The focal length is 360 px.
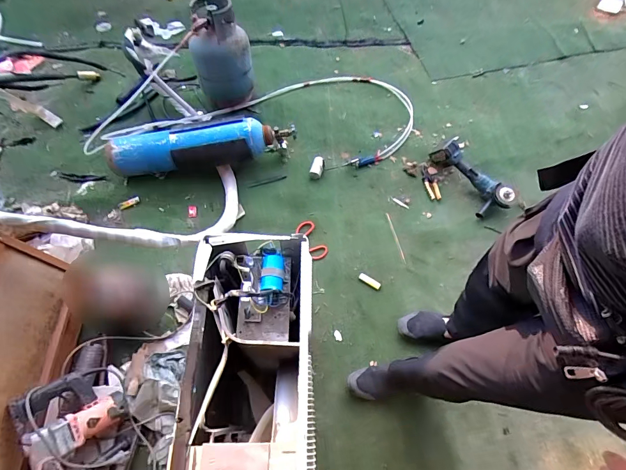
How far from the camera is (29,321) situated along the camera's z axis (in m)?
1.027

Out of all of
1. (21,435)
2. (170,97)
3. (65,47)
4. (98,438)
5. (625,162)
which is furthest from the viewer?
(65,47)

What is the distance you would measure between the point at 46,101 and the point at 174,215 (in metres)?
0.946

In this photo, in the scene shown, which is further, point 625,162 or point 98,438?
point 98,438

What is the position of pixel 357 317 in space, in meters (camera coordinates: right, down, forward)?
(0.162, 0.302, 1.321)

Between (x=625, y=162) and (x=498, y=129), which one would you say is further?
(x=498, y=129)

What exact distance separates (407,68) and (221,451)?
191.8 centimetres

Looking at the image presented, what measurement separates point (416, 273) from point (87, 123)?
169.9cm

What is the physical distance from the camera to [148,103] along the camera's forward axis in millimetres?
1714

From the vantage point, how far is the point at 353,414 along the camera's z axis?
117.3 centimetres

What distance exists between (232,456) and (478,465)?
0.865 metres

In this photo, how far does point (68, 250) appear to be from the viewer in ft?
4.513

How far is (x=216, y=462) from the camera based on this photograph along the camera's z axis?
2.138 ft

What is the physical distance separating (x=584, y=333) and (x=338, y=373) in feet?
3.037

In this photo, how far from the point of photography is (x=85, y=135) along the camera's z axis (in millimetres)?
1778

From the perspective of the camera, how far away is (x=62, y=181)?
1586 mm

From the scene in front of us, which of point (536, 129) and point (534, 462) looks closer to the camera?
point (534, 462)

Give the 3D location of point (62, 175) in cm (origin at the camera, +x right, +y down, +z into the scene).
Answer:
(-111.3, -26.2, 160.8)

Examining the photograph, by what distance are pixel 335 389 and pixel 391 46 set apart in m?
1.774

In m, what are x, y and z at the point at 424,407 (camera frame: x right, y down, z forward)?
(0.363, 0.562, 1.178)

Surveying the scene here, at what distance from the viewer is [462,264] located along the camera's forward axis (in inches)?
55.92

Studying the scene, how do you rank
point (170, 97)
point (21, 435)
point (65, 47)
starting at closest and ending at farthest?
point (21, 435) → point (170, 97) → point (65, 47)

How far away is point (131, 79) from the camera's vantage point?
5.998ft
